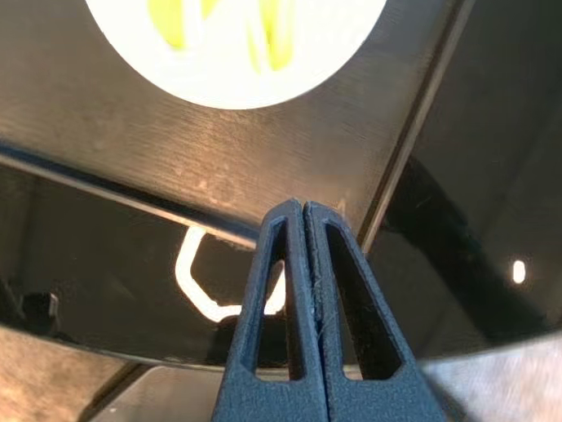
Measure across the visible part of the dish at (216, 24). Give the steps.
Real size ≈ 10.6 cm
Opposite edges: (98, 24), (373, 24)
Apparent size = 373 − 98 = 275 px
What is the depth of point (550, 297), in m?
0.28
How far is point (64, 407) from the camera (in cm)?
86.6
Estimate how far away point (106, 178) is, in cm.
27.4
